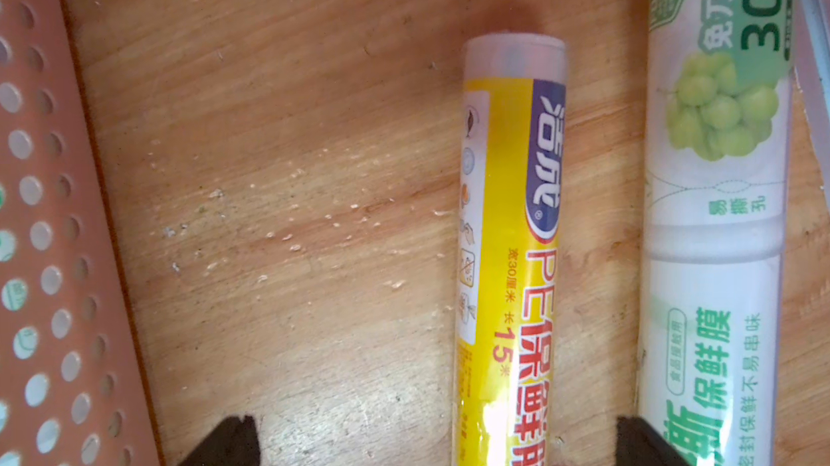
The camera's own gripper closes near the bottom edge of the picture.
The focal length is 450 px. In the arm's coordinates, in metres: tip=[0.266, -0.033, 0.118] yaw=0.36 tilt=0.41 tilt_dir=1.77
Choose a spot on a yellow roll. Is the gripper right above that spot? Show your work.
Yellow roll: pixel (502, 285)
Going straight down, the gripper lands at: (431, 297)
Error right in the picture ~ 0.025 m
Error up in the picture ~ 0.015 m
Picture right, in the arm's axes = (cos(yaw), sin(yaw)) = (cos(0.36), sin(0.36)) = (0.936, 0.352)
Picture up, in the arm's axes = (-sin(yaw), cos(yaw)) = (-0.352, 0.936)
Move = error right * picture right + error up * picture up = 0.025 * (0.936, 0.352) + 0.015 * (-0.352, 0.936) = (0.018, 0.023) m
Goal = tip + move = (0.266, -0.033) + (0.018, 0.023) = (0.284, -0.010) m
Distance to move = sqrt(0.018**2 + 0.023**2) = 0.029 m
Lined up (within 0.02 m)? 0.029 >= 0.02, so no
